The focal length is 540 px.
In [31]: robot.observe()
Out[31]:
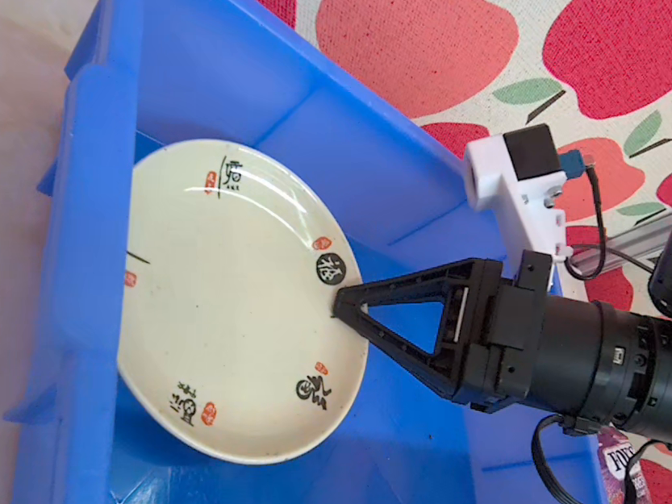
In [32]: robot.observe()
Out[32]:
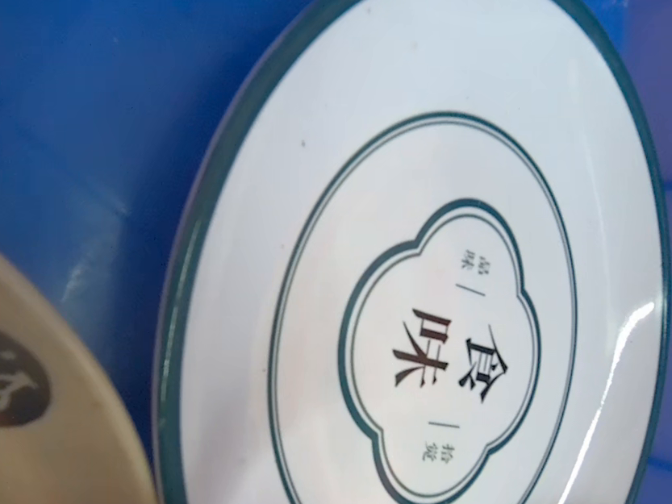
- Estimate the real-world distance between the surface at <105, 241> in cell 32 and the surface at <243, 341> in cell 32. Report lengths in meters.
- 0.030 m
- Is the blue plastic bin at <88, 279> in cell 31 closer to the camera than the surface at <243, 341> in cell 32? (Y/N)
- N
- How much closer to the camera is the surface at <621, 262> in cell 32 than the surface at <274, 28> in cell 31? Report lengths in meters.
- 0.083 m
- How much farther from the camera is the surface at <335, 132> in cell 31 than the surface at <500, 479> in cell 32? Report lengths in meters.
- 0.161 m
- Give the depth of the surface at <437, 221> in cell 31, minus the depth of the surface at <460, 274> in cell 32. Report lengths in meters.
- 0.259 m
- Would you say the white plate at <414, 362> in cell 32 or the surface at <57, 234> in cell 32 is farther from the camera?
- the white plate at <414, 362> in cell 32
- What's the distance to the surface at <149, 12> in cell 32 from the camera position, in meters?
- 0.102 m
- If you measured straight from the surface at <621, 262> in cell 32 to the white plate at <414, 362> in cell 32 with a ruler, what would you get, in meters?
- 0.088 m
